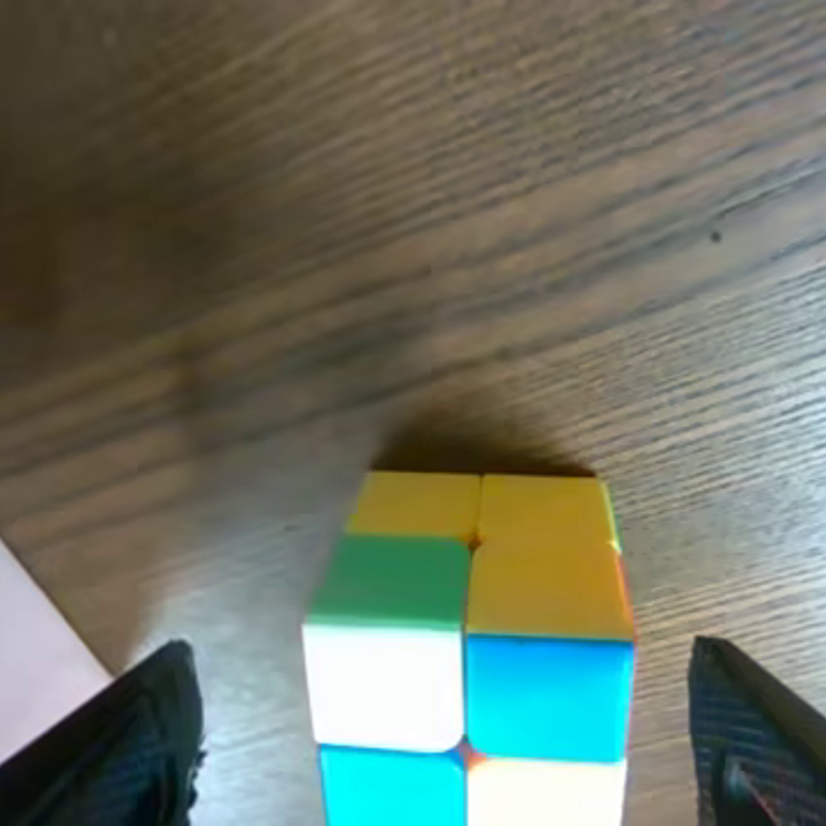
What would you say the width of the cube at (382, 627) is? ~2.3 centimetres.
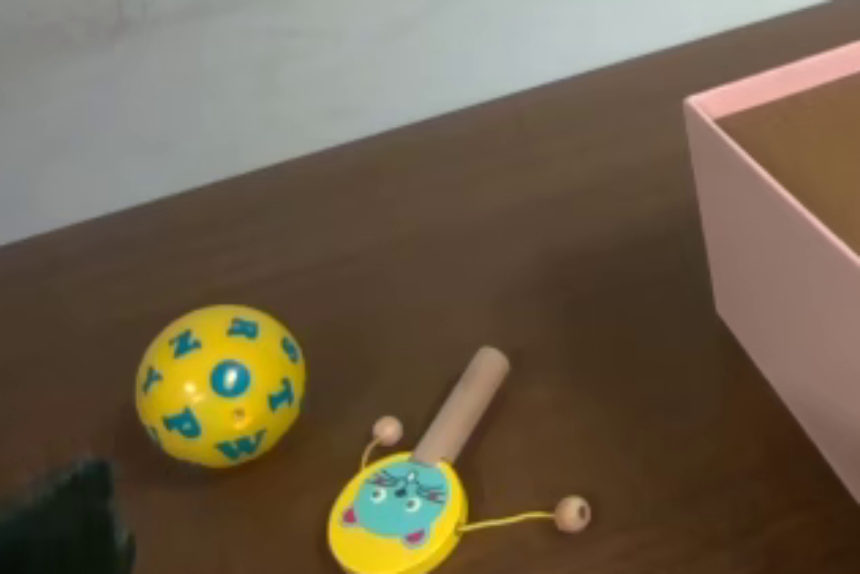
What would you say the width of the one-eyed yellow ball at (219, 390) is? ~6.1 centimetres.
